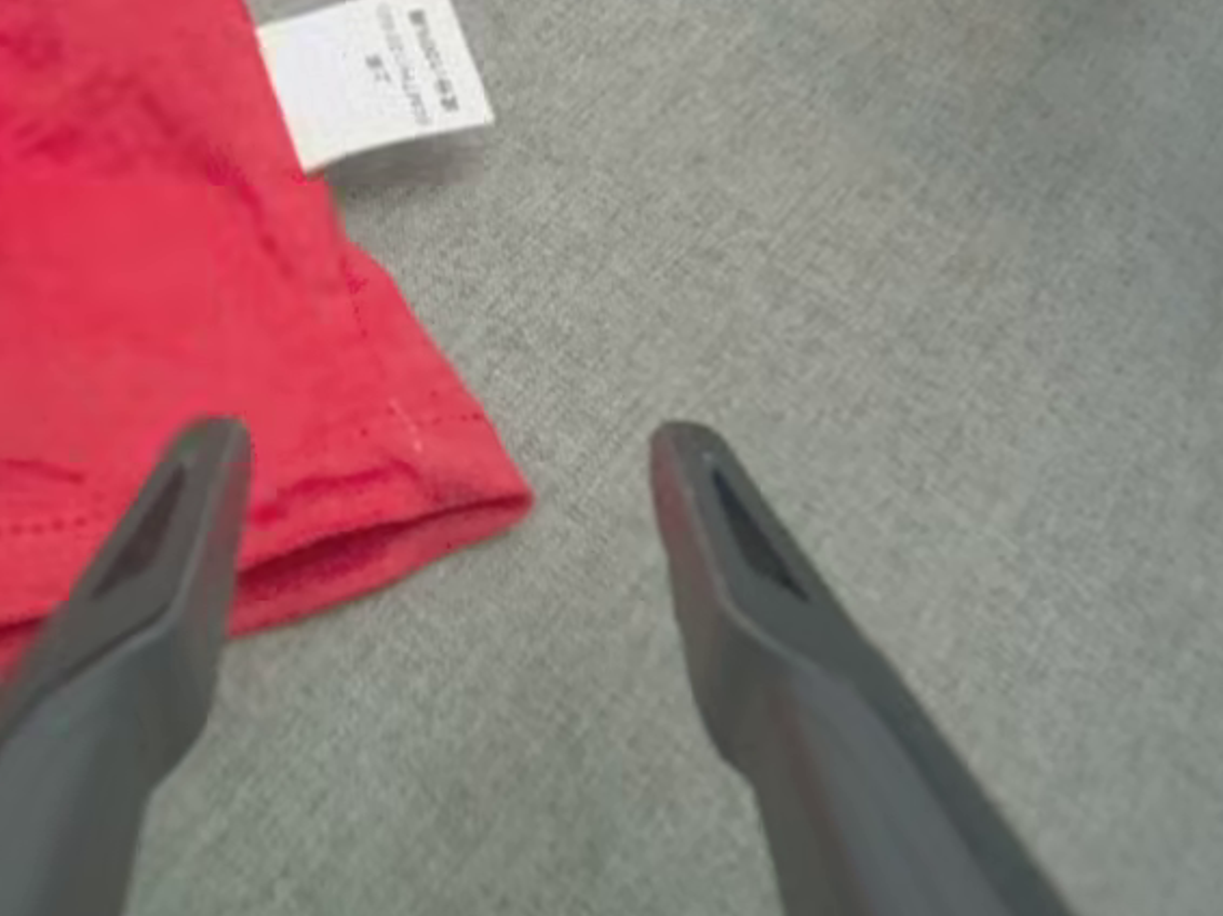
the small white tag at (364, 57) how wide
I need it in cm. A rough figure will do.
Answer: around 3 centimeters
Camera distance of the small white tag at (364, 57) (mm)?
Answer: around 161 millimeters
